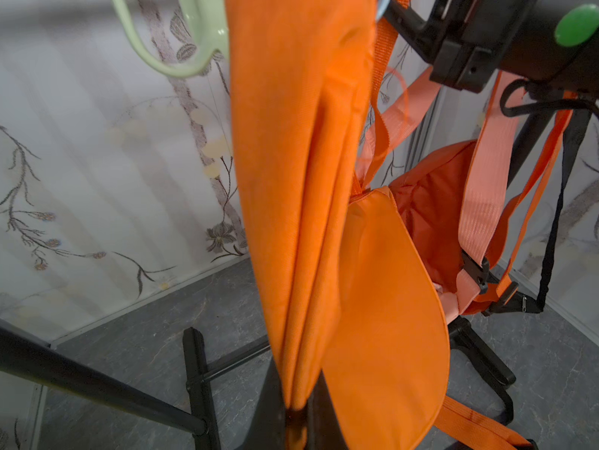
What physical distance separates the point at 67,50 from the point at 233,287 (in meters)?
0.53

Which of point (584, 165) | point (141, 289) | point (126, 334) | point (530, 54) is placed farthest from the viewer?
point (141, 289)

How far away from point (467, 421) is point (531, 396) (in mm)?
153

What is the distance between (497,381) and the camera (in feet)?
1.62

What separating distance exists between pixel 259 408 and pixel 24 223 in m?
0.65

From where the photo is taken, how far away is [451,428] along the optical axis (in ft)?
1.51

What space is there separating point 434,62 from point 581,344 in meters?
0.74

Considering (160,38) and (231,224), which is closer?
(160,38)

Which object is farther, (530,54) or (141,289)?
(141,289)

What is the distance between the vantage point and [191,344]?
0.55 metres

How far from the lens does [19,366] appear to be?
0.18 metres

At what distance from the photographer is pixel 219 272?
27.85 inches

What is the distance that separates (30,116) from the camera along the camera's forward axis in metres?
0.38

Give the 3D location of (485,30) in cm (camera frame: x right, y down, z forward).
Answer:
(9.1, -8.9, 12.4)

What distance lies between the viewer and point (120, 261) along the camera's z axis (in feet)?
2.03

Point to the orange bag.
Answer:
(292, 156)

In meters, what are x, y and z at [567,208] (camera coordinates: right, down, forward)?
(0.594, -0.034, 0.564)

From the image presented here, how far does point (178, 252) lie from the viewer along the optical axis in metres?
0.67
